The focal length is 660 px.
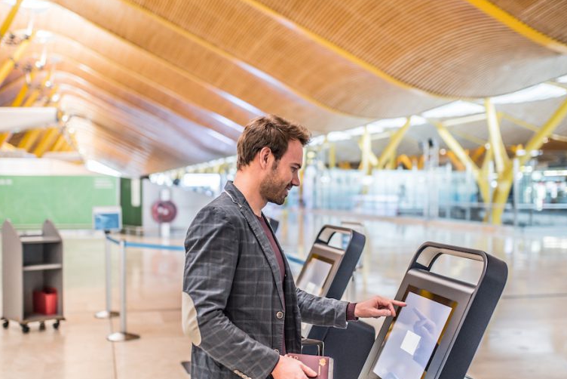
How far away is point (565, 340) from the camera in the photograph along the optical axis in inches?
267

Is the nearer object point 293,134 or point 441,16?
point 293,134

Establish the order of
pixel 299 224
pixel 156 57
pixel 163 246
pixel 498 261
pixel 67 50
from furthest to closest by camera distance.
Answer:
pixel 67 50
pixel 156 57
pixel 299 224
pixel 163 246
pixel 498 261

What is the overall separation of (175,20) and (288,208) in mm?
25605

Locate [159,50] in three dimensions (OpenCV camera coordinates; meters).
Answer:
(-6.02, -6.74, 32.27)

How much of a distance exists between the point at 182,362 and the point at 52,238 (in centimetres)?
270

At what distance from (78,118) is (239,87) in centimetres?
4543

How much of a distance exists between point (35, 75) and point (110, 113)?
1935cm

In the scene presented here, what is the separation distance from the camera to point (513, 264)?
1342cm

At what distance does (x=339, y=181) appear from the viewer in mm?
44085

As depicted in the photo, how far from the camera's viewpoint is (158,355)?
20.6 feet

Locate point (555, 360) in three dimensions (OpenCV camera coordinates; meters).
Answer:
(2.51, 1.58, 6.06)

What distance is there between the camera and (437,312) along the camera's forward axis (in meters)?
2.16

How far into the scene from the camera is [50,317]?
7.49 metres

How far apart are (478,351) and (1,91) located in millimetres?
49495

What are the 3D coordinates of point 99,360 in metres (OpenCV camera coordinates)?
(-1.71, 1.59, 6.11)

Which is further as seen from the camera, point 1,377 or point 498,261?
point 1,377

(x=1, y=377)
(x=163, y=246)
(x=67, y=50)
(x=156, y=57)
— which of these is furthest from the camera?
(x=67, y=50)

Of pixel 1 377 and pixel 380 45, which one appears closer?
pixel 1 377

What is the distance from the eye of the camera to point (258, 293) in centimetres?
204

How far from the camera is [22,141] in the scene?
5897cm

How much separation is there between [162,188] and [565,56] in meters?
13.2

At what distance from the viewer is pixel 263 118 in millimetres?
2089
